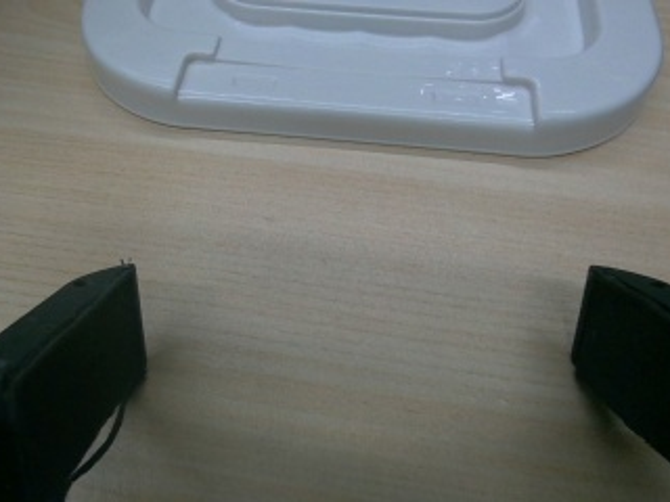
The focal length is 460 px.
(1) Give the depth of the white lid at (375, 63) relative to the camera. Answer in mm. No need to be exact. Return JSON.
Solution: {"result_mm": 132}
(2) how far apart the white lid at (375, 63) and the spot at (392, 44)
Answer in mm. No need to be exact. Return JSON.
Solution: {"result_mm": 11}
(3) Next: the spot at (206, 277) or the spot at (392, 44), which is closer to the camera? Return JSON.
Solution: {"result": "spot at (206, 277)"}
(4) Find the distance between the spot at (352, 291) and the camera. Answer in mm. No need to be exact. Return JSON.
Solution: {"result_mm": 106}
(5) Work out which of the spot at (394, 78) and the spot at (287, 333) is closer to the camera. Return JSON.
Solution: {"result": "spot at (287, 333)"}
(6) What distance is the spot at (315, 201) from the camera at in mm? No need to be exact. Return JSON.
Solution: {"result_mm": 118}
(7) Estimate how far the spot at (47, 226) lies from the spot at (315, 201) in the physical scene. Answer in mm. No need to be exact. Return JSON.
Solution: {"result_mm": 68}
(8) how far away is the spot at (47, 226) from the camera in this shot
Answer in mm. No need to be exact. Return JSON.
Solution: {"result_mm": 112}
